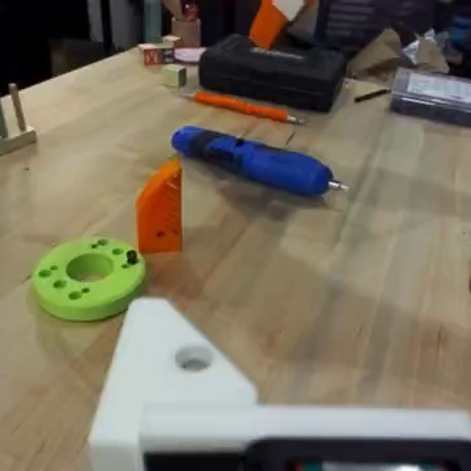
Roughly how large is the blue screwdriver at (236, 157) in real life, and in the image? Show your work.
True size ≈ 22.5 cm
Endpoints: (172, 140), (347, 186)
Size in pixels = √((347 − 172)² + (186 − 140)²) = 181 px
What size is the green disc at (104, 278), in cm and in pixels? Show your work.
True size ≈ 8.9 cm
Endpoints: (32, 278), (144, 278)
Size in pixels = 144 − 32 = 112 px
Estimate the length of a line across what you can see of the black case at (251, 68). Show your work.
True size ≈ 23.8 cm
Endpoints: (200, 59), (340, 84)
Size in pixels = √((340 − 200)² + (84 − 59)²) = 142 px
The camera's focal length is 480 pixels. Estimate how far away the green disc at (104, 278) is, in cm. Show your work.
Depth = focal length × true size ÷ size in pixels = 480 × 8.9 ÷ 112 = 38.1 cm
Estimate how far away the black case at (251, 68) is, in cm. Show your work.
Depth = focal length × true size ÷ size in pixels = 480 × 23.8 ÷ 142 = 80.5 cm
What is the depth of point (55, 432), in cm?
29.8
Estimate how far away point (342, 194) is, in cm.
57.2
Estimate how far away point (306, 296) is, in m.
0.42
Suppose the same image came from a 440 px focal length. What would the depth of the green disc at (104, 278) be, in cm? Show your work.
Depth = focal length × true size ÷ size in pixels = 440 × 8.9 ÷ 112 = 35.0 cm
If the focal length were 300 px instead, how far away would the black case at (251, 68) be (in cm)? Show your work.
Depth = focal length × true size ÷ size in pixels = 300 × 23.8 ÷ 142 = 50.3 cm
